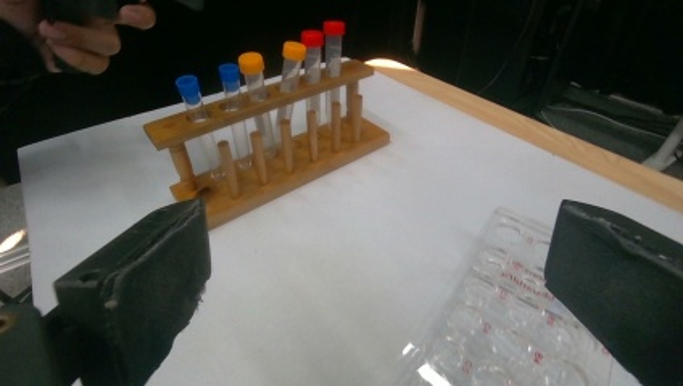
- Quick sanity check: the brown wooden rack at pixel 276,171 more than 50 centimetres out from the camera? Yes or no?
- No.
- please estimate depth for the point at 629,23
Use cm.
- 165.6 centimetres.
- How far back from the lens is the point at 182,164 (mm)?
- 316 millimetres.
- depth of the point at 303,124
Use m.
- 0.464 metres.
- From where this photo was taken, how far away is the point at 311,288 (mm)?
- 271 millimetres.
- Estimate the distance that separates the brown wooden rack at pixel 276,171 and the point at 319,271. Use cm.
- 12.5 centimetres.
